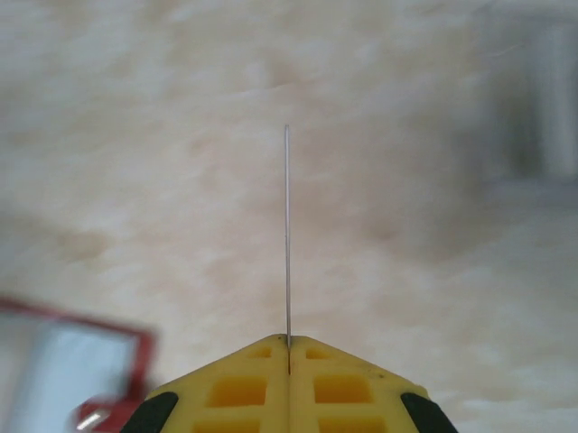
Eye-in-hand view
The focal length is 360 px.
- From where the camera stands, is the spot at 186,97 or the credit card @ 287,234 closer? Use a full sentence.
- The nearer to the camera, of the spot at 186,97 and the credit card @ 287,234, is the credit card @ 287,234.
- The spot at 575,229 is how far from the camera? Tell me briefly.
- The depth of the spot at 575,229 is 22.7 centimetres.
- Estimate how far from the lens the spot at 549,22 is. Tell me briefly.
- The depth at the spot at 549,22 is 25.6 centimetres.
- please estimate depth for the spot at 107,412
Tell me briefly.
- The depth of the spot at 107,412 is 21.8 centimetres.
- Measure how far the spot at 107,412 and the credit card @ 287,234 are from each other. Use a full sentence.
- The estimated distance from the credit card @ 287,234 to the spot at 107,412 is 15.8 centimetres.
- The spot at 549,22 to the spot at 575,229, how far? Use a full sentence.
- The spot at 549,22 and the spot at 575,229 sit about 15.3 centimetres from each other.
